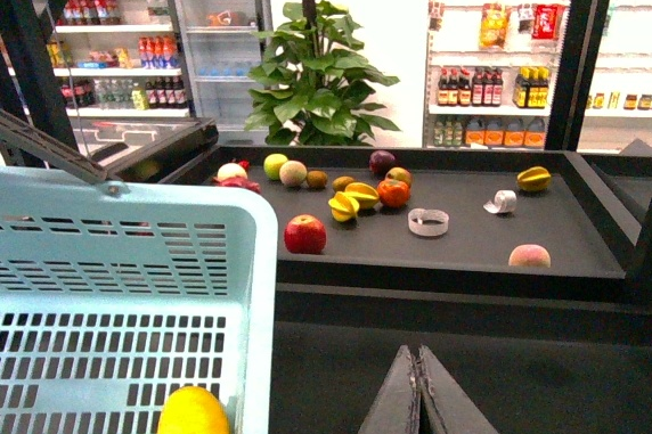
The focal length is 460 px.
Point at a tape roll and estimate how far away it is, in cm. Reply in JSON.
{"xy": [429, 221], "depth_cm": 112.4}
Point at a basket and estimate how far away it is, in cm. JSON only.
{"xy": [138, 250], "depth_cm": 41.0}
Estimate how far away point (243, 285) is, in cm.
46.9
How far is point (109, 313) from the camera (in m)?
0.492
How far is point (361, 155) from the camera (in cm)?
146.9
